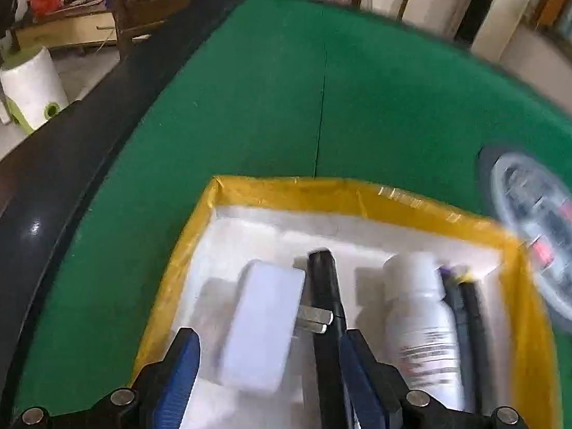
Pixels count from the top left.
In this photo, which way should my eyes move to go from the bottle located at (423, 325) to the long black bar located at (329, 361), right or left?
left

Would a left-to-right scan of this photo reach the white plug located at (264, 325) before the bottle located at (423, 325)?
yes

